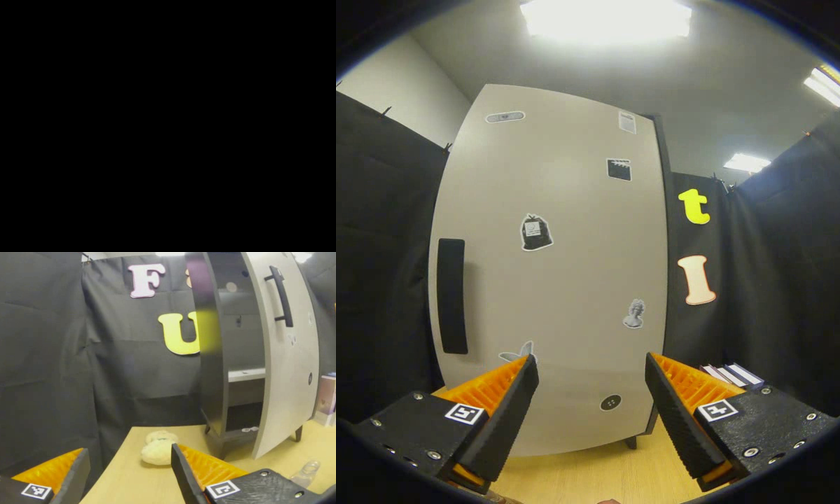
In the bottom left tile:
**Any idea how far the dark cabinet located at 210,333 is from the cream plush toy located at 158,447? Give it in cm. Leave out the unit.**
48.5

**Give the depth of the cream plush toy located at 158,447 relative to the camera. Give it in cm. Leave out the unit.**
62.0

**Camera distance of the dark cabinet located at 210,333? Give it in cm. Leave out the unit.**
62.6

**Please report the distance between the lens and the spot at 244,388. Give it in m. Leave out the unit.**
0.825

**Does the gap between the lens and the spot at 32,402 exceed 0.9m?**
No

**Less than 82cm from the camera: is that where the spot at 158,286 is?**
No

